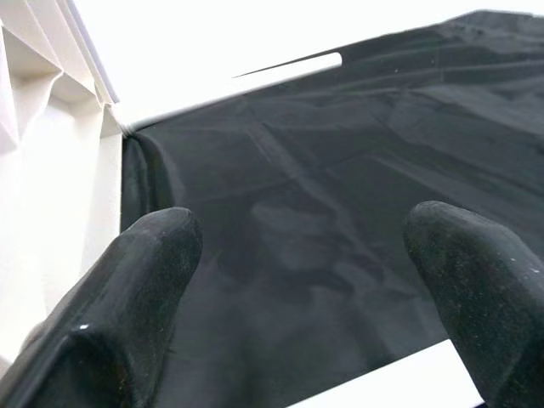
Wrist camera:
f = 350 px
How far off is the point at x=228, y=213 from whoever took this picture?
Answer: 0.360m
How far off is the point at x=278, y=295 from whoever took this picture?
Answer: 0.268m
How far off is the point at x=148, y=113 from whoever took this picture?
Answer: 0.491m
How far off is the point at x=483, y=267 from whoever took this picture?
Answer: 0.067m
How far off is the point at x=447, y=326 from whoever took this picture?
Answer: 0.081m
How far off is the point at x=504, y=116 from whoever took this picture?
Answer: 0.447m
